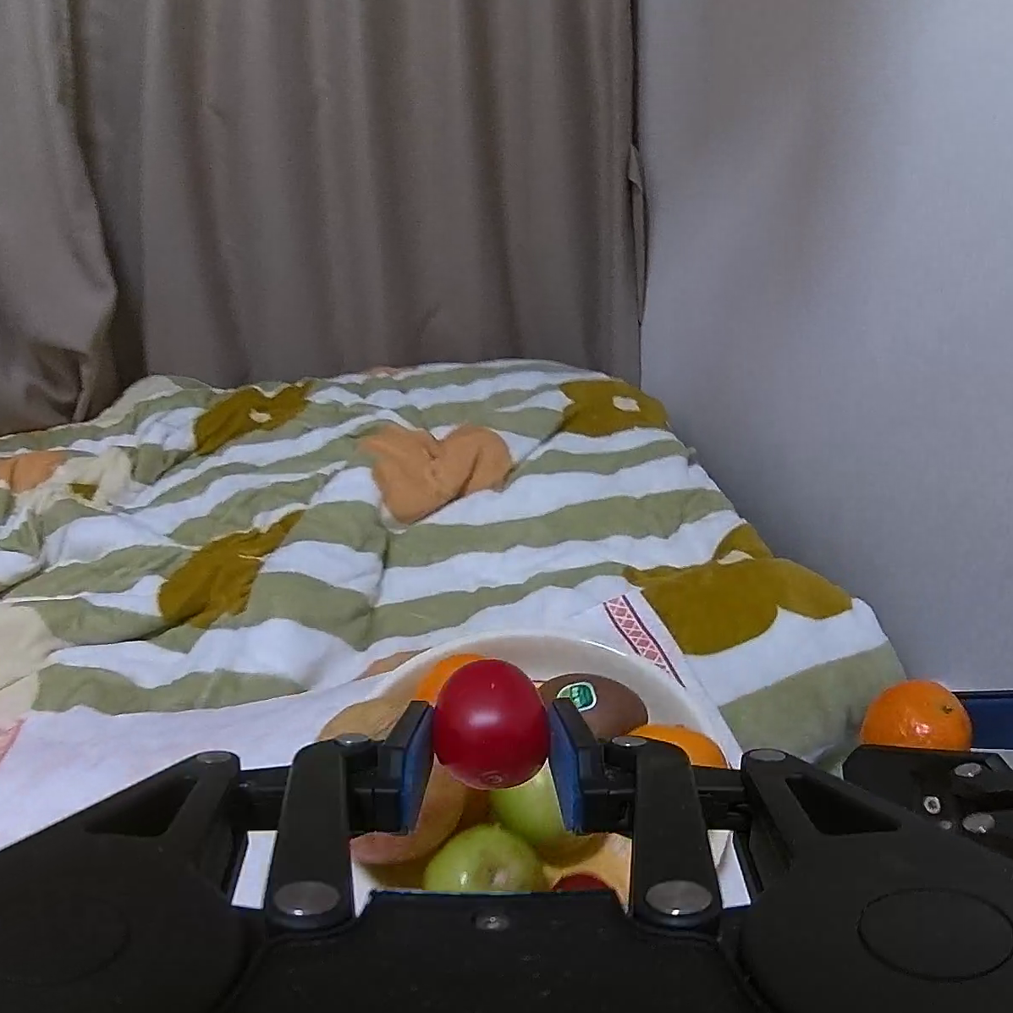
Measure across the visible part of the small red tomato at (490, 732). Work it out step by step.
Real size ≈ 3.2 cm
Opposite edges: (490, 659), (490, 789)
Size in pixels = 789 - 659 = 130 px
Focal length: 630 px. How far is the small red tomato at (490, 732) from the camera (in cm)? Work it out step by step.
Distance from the camera = focal length × real size / size in pixels = 630 × 3.2 / 130 = 15.5 cm
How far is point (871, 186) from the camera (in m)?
0.580
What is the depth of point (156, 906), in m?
0.054
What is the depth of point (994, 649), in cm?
56.9
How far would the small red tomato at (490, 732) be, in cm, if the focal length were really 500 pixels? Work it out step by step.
Distance from the camera = focal length × real size / size in pixels = 500 × 3.2 / 130 = 12.3 cm
